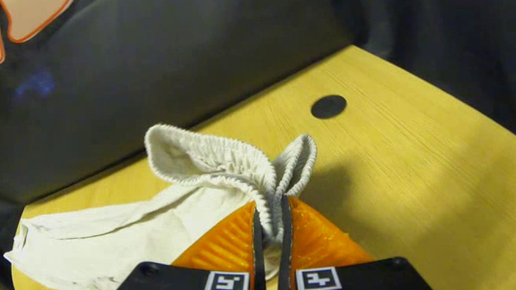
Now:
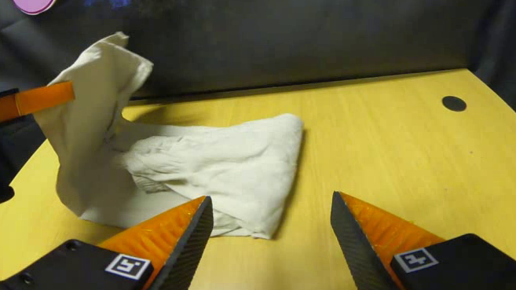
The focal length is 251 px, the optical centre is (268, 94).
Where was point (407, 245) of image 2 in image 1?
on the gripper
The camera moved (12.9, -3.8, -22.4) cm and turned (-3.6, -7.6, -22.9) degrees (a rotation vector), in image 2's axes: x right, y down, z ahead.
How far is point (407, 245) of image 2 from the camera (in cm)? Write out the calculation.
In image 1: it moves with the camera, so can't triangulate
Depth ≈ 8.0 cm
